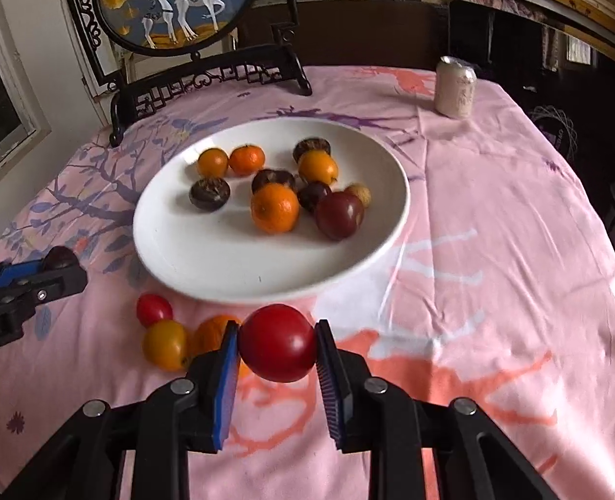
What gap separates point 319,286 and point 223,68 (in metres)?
0.494

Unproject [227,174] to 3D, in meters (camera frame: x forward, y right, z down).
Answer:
(0.322, -0.088, -0.084)

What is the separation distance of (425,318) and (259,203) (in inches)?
6.11

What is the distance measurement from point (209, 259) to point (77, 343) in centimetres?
14.9

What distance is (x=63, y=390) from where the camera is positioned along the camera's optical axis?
170 mm

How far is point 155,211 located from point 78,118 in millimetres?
1339

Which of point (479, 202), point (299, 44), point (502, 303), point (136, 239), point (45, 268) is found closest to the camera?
point (45, 268)

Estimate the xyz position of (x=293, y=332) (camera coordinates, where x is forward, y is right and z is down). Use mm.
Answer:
(106, -5, 30)

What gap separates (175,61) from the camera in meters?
1.098

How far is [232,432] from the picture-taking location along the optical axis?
0.160 meters

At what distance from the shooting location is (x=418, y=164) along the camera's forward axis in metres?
0.314

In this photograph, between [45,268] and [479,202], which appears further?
[479,202]

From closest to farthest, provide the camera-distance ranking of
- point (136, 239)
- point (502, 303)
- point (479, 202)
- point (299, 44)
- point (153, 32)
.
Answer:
point (502, 303), point (136, 239), point (479, 202), point (153, 32), point (299, 44)

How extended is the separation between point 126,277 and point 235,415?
0.169 meters

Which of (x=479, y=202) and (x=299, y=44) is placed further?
(x=299, y=44)

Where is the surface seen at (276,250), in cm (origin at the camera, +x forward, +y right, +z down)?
(24.7, -2.6, 0.0)

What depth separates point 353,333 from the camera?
0.200m

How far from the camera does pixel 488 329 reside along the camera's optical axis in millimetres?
187

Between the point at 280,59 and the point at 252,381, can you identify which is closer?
the point at 252,381

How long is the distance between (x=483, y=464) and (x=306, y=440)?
0.450ft

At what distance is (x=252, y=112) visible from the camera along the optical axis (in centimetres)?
44.4

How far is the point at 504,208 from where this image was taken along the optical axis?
26.2cm

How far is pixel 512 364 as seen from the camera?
167 mm
